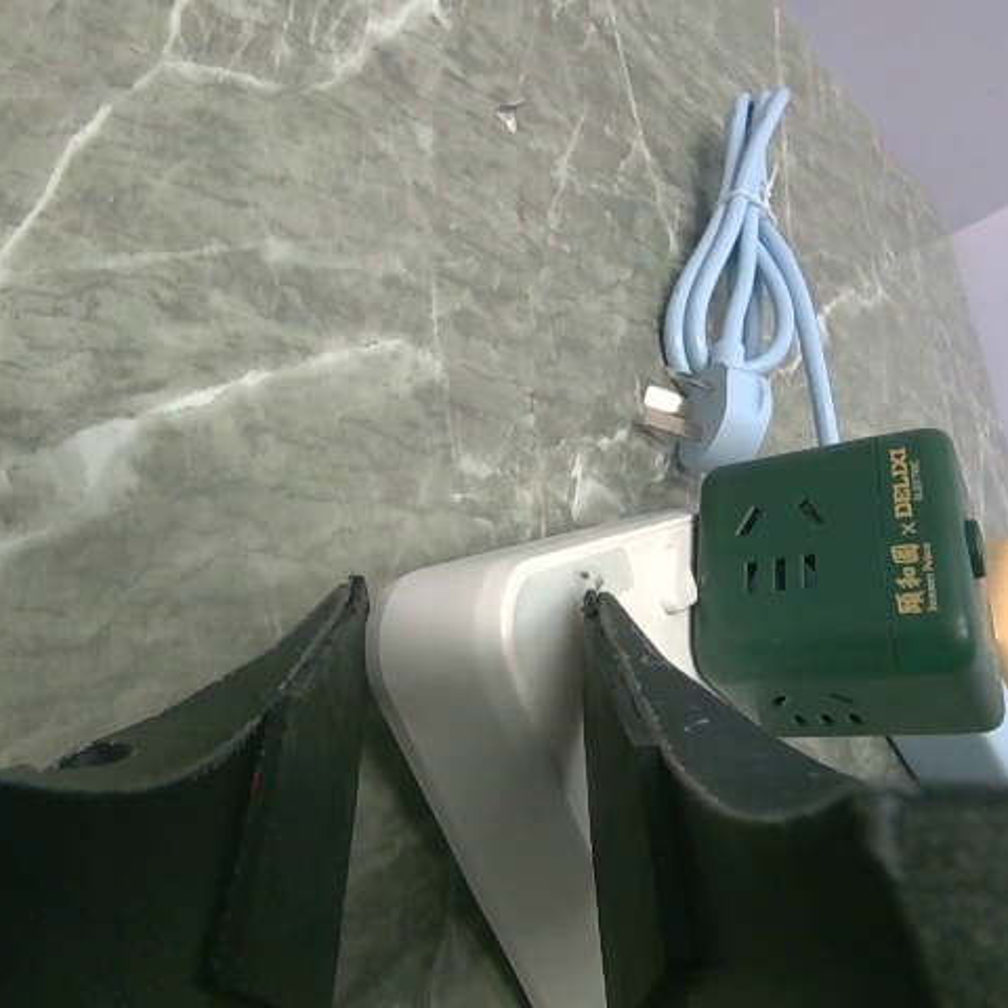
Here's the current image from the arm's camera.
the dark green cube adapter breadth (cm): 5.7
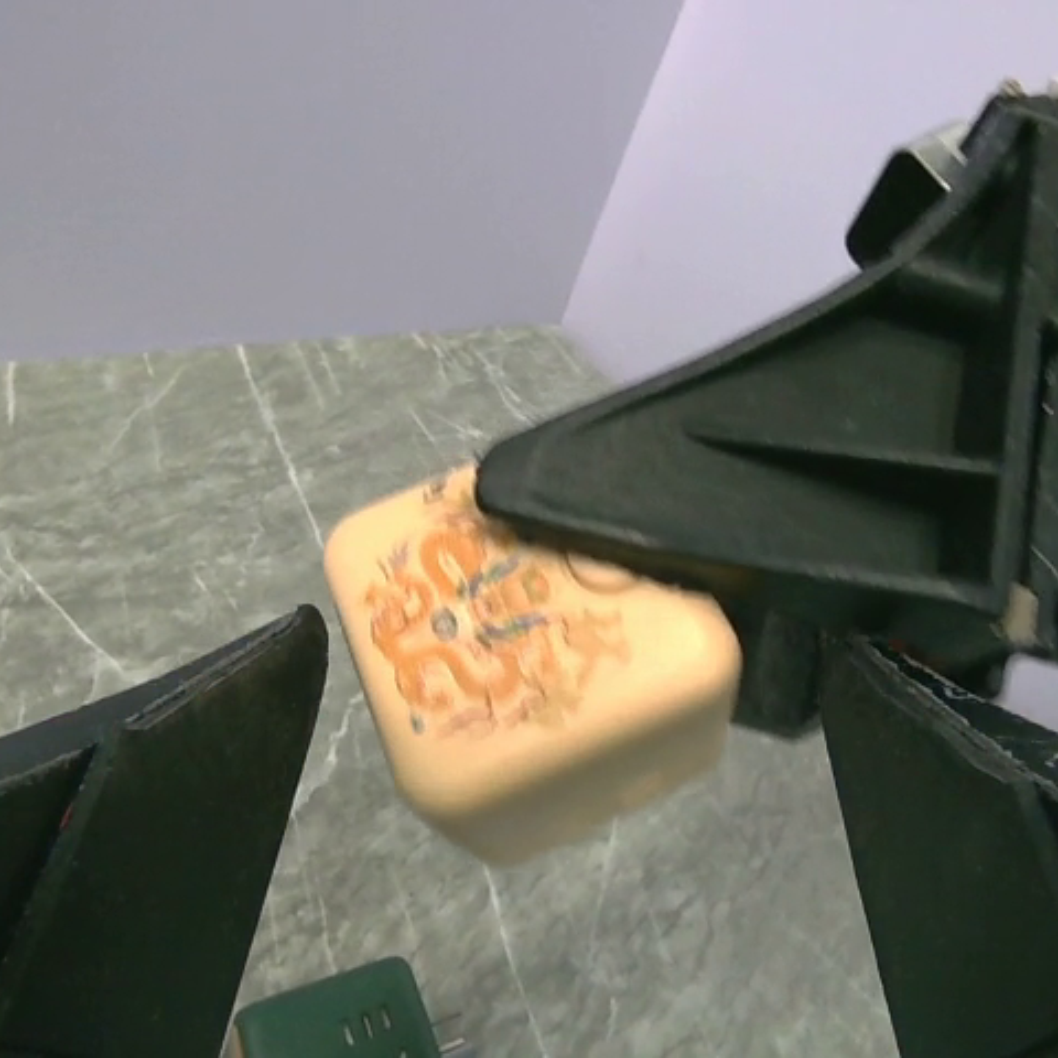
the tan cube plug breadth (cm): 5.0
